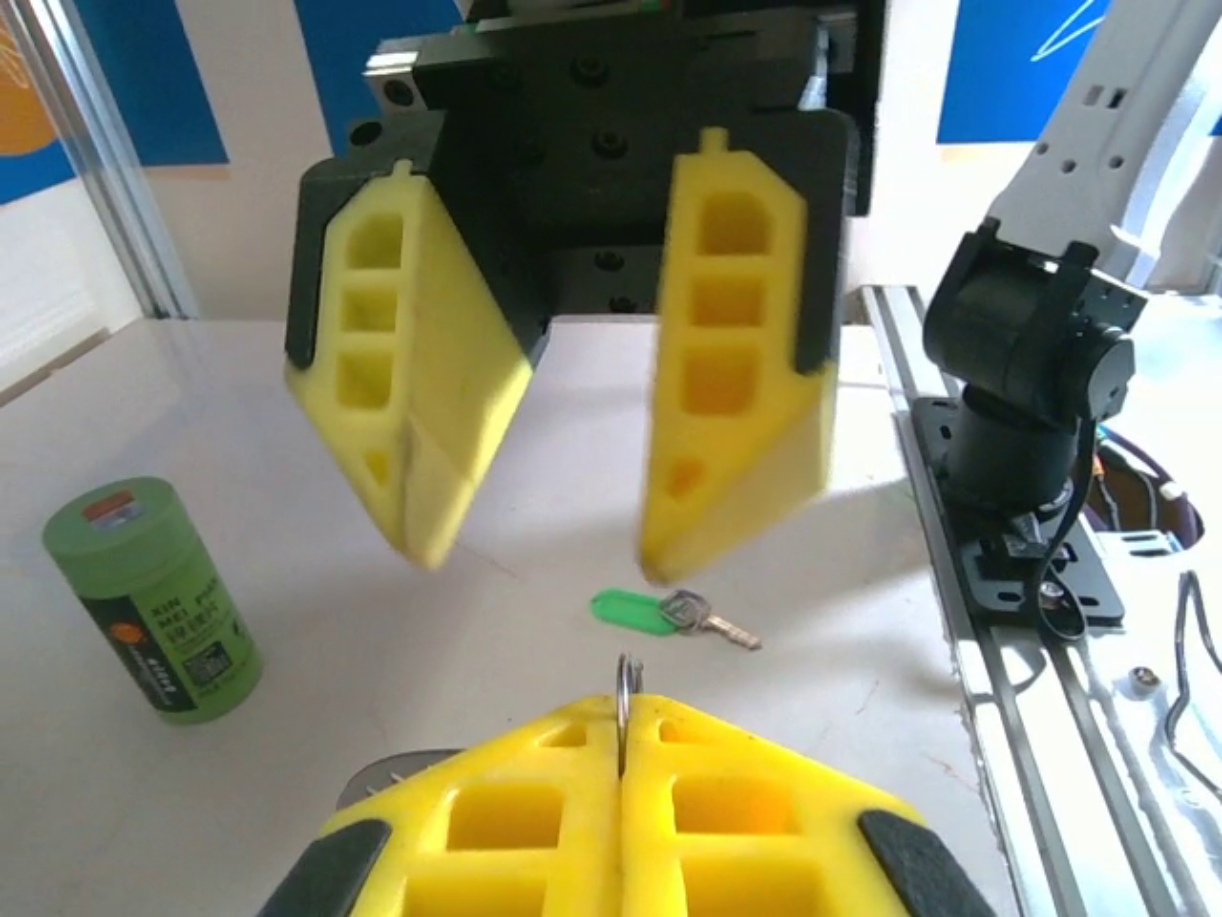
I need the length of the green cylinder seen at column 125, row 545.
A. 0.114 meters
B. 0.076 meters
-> A. 0.114 meters
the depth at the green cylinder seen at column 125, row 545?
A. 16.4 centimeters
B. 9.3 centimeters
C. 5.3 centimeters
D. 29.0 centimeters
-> D. 29.0 centimeters
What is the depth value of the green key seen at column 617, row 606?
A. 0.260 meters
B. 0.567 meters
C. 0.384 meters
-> C. 0.384 meters
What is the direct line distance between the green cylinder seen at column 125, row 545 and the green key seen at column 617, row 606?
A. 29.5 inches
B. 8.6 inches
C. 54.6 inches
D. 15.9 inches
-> B. 8.6 inches
